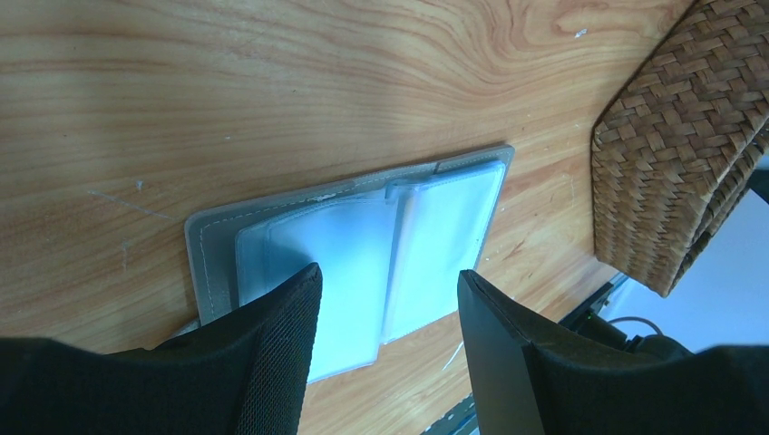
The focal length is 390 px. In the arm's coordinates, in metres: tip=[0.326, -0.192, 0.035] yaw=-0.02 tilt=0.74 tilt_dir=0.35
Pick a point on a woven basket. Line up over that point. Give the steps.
Woven basket: at (679, 138)
Where the gripper would land: (352, 239)
Error right in the image ≈ 0.199 m
Error up in the image ≈ 0.010 m
Image right, in the arm's axes = (cos(yaw), sin(yaw)) = (cos(-0.02), sin(-0.02)) = (1.000, -0.020)
Image up, in the arm's axes = (-sin(yaw), cos(yaw)) = (0.020, 1.000)
Move = error right * image right + error up * image up = 0.199 * (1.000, -0.020) + 0.010 * (0.020, 1.000) = (0.199, 0.006) m
Goal = tip + move = (0.326, -0.192) + (0.199, 0.006) = (0.525, -0.186) m
Length of the move = sqrt(0.199^2 + 0.006^2) = 0.199 m
Lined up already (within 0.02 m)? 0.199 >= 0.02, so no
